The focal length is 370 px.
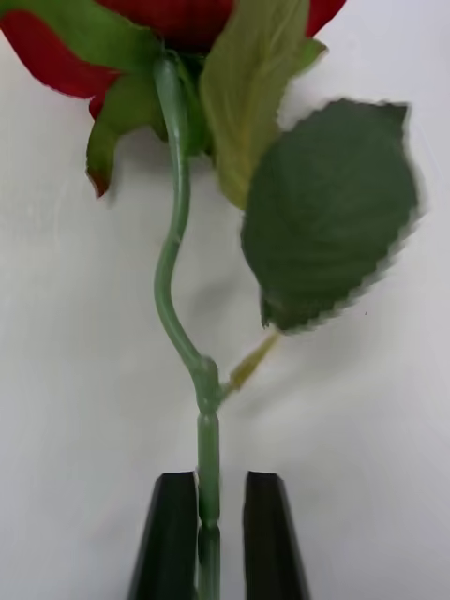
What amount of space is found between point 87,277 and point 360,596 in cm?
14.5

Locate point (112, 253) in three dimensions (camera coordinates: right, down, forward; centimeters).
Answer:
(-3.8, -1.6, 12.6)

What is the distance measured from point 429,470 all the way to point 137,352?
0.388ft

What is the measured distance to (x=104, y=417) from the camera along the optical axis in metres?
0.118

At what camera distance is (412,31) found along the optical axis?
0.551ft

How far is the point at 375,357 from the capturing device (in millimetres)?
140

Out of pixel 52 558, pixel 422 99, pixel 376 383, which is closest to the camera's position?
pixel 52 558

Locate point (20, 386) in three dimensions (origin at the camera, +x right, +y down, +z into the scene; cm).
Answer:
(-6.3, 2.7, 11.4)

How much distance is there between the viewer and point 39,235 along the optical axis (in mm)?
122

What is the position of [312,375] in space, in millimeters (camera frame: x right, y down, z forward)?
(33, 27, 134)

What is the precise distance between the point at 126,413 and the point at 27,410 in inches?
1.20

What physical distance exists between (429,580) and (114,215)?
0.570 ft

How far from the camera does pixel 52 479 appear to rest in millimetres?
113

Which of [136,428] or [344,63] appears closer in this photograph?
[136,428]

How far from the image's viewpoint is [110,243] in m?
0.126

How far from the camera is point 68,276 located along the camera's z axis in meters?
0.122

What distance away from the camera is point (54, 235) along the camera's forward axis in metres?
0.123

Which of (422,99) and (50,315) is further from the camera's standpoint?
(422,99)

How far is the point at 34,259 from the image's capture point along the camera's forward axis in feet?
0.395

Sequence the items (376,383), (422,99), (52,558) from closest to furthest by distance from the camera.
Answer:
(52,558) < (376,383) < (422,99)

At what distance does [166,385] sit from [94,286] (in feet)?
0.135

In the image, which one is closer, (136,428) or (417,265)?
(136,428)

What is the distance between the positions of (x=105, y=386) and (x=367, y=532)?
0.106 m
